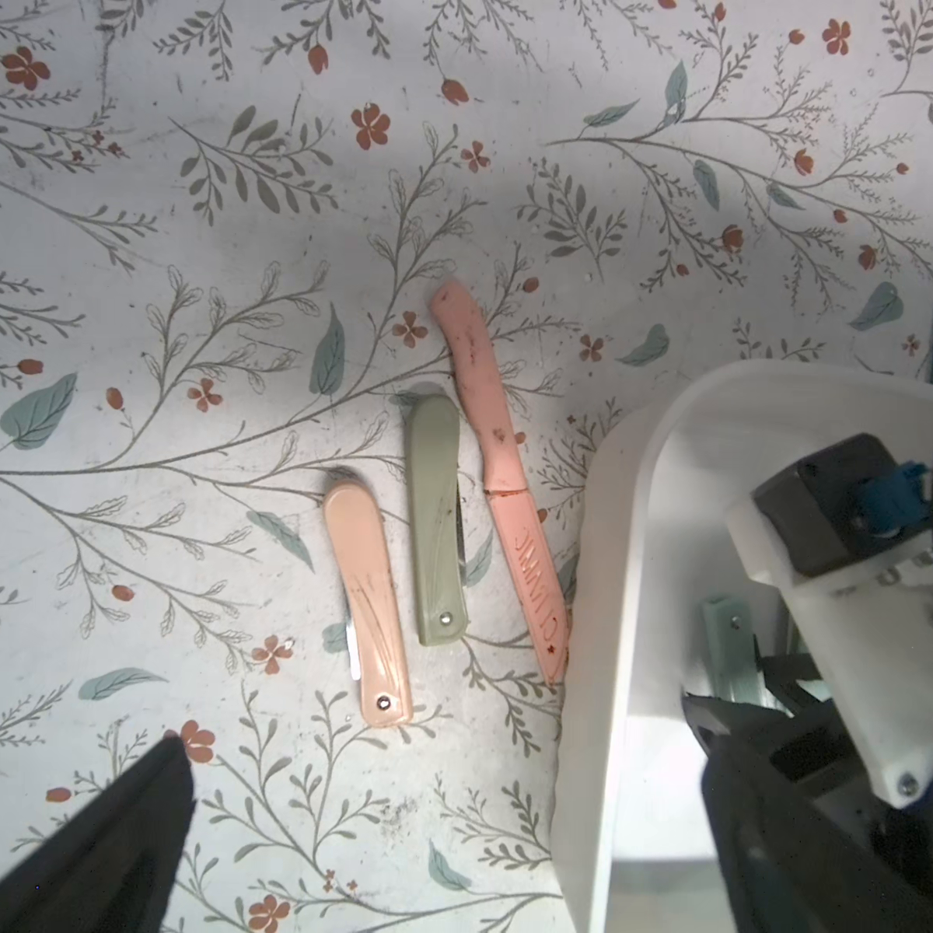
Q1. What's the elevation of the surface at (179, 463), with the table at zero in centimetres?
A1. 0.0

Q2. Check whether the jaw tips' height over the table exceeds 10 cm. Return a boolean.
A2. true

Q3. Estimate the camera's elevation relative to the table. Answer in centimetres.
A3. 22.7

